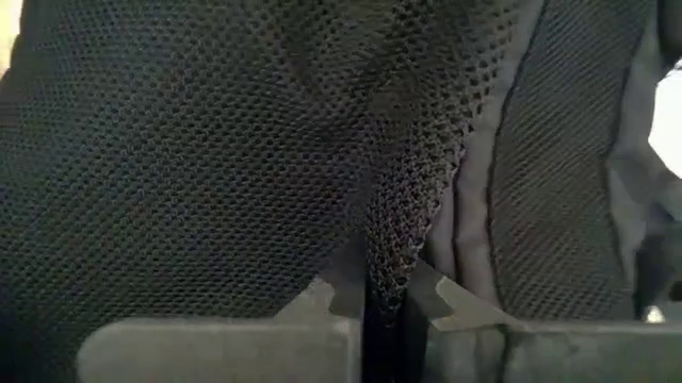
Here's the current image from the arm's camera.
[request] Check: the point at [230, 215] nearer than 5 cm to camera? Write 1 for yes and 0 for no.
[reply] 0
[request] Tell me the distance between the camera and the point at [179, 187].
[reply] 12.0 cm
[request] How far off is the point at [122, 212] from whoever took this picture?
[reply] 11.9 cm
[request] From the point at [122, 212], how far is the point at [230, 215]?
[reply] 3.7 cm
